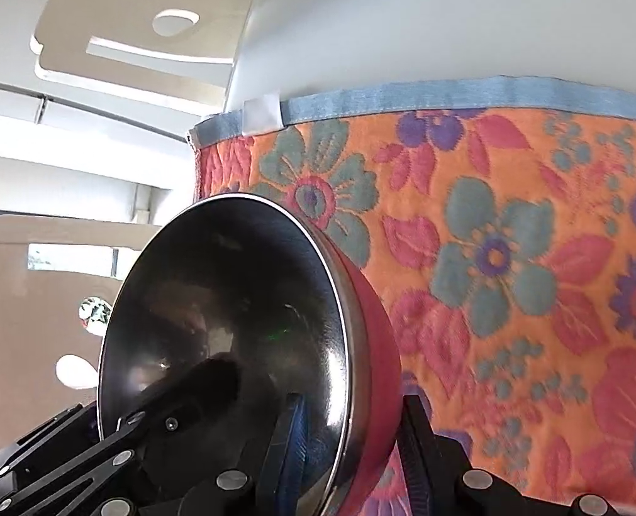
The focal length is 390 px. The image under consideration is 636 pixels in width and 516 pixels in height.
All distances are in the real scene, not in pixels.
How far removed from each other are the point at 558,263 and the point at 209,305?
16.5 centimetres

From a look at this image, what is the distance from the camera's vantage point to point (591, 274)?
15.6 centimetres

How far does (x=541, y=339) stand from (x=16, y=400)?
437mm

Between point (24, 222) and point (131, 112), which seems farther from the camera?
point (131, 112)

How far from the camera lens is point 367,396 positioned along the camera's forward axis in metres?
0.09

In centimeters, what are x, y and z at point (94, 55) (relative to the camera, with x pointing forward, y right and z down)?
(29.1, -21.5, -20.1)

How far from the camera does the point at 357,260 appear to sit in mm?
223

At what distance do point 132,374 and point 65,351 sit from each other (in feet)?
0.82

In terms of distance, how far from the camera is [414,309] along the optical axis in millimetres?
203

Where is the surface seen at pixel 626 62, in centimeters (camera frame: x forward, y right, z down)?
(14.9, 17.2, -12.1)

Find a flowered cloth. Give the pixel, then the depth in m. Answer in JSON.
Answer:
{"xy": [622, 302], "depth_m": 0.146}

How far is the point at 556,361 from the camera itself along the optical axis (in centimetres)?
16.1

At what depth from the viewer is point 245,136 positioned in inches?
11.06

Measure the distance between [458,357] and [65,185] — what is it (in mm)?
1453

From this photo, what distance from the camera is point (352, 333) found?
3.64 inches

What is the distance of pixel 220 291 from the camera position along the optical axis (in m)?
0.16

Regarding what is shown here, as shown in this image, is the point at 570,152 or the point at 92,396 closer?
the point at 570,152

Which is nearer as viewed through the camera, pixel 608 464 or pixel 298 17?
pixel 608 464
